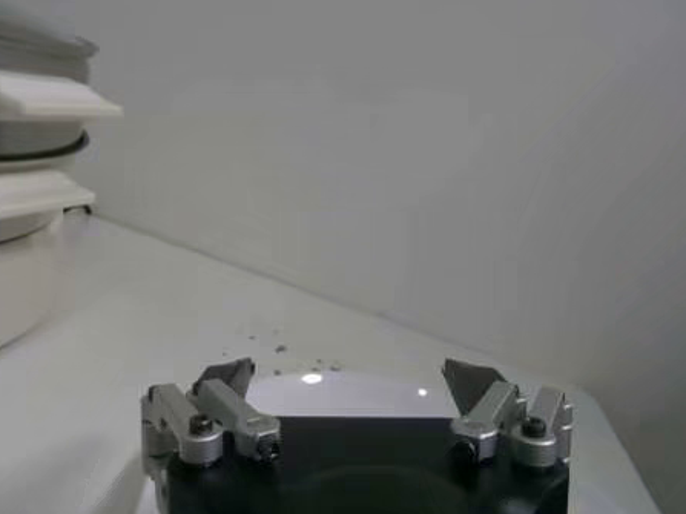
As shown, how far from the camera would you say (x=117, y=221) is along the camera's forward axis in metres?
0.650

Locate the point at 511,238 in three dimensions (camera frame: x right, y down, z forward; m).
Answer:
(0.186, -0.020, 0.560)

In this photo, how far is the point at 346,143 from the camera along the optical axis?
1.856ft

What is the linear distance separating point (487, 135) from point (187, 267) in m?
0.368

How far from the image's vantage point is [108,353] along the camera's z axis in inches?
15.65

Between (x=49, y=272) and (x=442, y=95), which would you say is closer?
(x=49, y=272)

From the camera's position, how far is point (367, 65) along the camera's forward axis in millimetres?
538

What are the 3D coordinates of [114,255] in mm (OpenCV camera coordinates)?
(-261, -2, 562)

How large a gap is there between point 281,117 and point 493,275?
30.1cm

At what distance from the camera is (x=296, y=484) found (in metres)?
0.134

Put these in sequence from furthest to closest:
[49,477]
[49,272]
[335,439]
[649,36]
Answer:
[649,36]
[49,272]
[49,477]
[335,439]

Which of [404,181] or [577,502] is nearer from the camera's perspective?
[577,502]

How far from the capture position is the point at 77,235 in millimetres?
581

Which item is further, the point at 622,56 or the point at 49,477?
the point at 622,56

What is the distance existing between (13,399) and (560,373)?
1.788 ft

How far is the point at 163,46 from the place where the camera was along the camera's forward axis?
578 millimetres

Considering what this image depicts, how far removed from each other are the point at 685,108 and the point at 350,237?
360 mm

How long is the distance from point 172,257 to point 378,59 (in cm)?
33.0

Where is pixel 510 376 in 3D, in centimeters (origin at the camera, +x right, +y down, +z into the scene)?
(18.7, 13.4, 57.1)

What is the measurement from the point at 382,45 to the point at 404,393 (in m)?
0.355

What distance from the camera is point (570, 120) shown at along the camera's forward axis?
1.693 ft

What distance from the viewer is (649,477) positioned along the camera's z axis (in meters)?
0.610

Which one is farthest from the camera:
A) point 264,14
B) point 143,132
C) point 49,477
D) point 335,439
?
point 143,132
